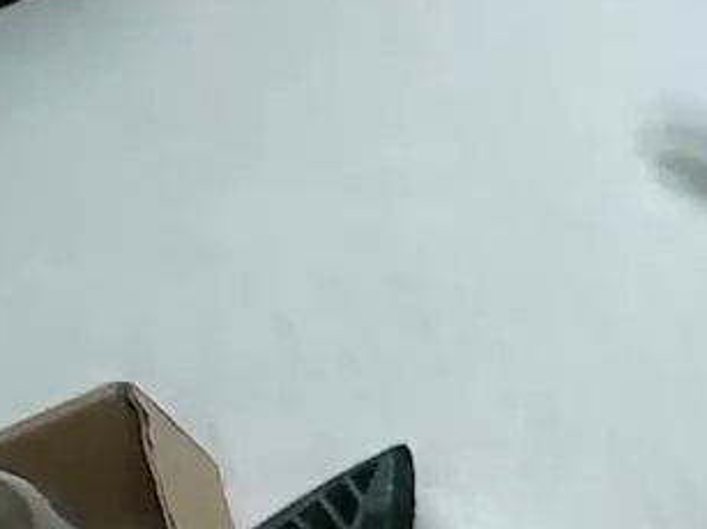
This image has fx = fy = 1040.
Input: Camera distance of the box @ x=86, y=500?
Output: approx. 28.3 centimetres
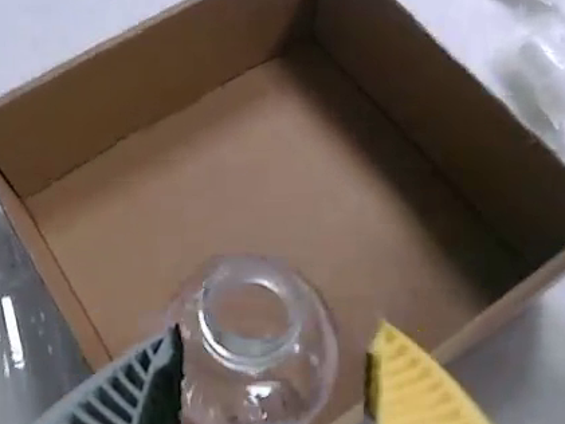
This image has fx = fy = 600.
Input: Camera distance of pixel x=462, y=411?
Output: approx. 10.2 centimetres
